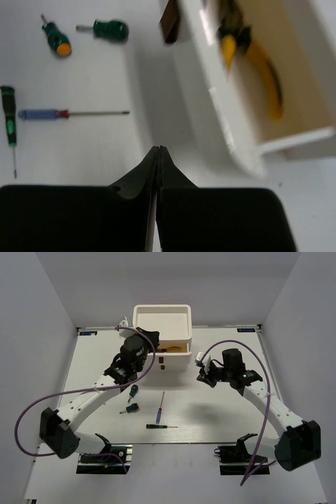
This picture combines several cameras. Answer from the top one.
Q: Find: distance between gripper tips and the pliers @ 263,79. Answer in centimeters. Round it.
A: 12 centimeters, roughly.
Q: Find: distance between gripper tips and the drawer @ 220,110. Answer in centimeters. Round it.
A: 5 centimeters, roughly.
